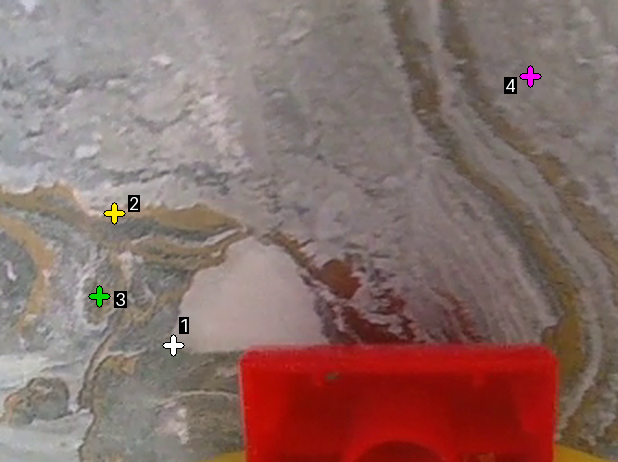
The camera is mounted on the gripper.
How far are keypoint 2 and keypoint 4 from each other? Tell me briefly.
Roughly 5.6cm in a straight line.

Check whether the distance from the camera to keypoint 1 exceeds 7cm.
Yes

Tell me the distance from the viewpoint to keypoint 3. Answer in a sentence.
It's 10.0cm away.

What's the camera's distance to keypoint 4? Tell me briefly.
8.5cm from the camera.

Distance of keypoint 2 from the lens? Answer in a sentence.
I'd estimate 9.6cm.

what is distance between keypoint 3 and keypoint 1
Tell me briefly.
Roughly 1.2cm in a straight line.

